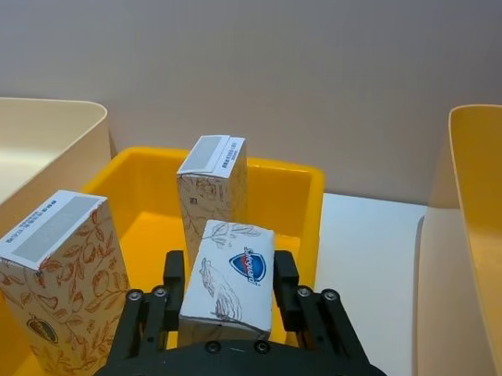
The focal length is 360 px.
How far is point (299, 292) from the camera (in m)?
0.147
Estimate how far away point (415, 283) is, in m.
0.285
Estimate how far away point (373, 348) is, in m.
0.242
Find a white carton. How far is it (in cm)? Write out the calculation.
Pixel: (227, 301)
Edge pixels: (189, 282), (271, 284)
Apparent size = sqrt((271 - 189)^2 + (284 - 282)^2) = 82 px
True size: about 3.4 cm
Depth = focal length * true size / apparent size = 360 * 3.4 / 82 = 14.9 cm
